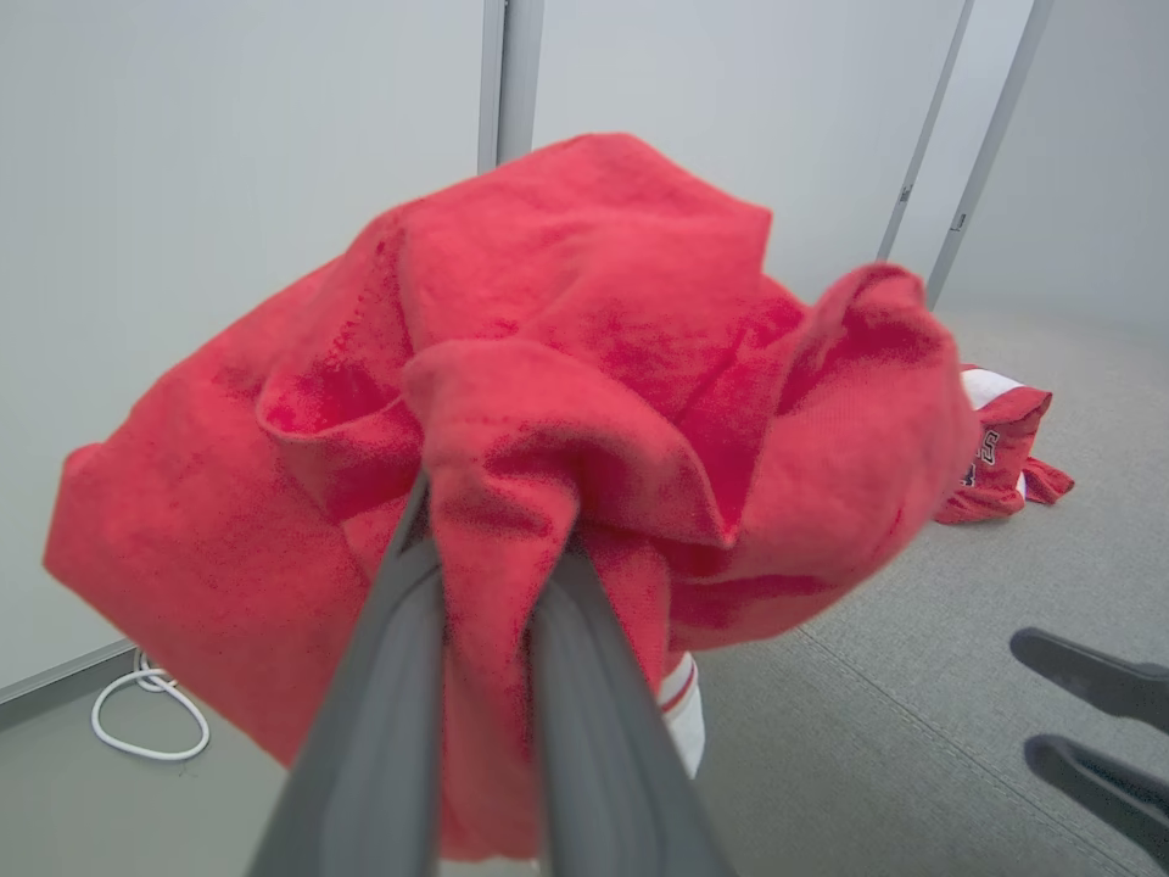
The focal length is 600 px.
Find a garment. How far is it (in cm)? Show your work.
Position in the image: (1006, 479)
Endpoints: (1001, 517), (1026, 385)
Apparent size = √((1026 − 1001)² + (517 − 385)²) = 134 px
Real size ≈ 9.9 cm
Distance = focal length × real size / apparent size = 600 × 9.9 / 134 = 44.3 cm
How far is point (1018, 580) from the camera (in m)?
0.400
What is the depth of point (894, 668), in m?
0.365
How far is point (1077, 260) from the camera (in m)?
0.970
